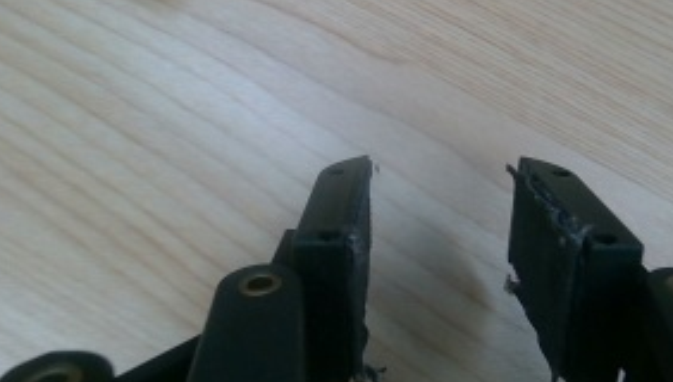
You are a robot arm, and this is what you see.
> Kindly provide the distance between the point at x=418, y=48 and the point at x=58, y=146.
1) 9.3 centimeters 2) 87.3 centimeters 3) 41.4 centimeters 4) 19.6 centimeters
1) 9.3 centimeters
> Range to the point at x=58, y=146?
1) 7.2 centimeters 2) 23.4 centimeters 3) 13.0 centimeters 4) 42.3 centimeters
3) 13.0 centimeters
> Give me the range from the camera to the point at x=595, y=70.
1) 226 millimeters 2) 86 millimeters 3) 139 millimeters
3) 139 millimeters
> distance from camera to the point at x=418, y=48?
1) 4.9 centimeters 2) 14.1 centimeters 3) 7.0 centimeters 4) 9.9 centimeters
2) 14.1 centimeters
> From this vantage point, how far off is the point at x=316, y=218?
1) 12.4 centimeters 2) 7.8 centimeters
2) 7.8 centimeters
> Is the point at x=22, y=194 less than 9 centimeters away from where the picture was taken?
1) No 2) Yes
1) No
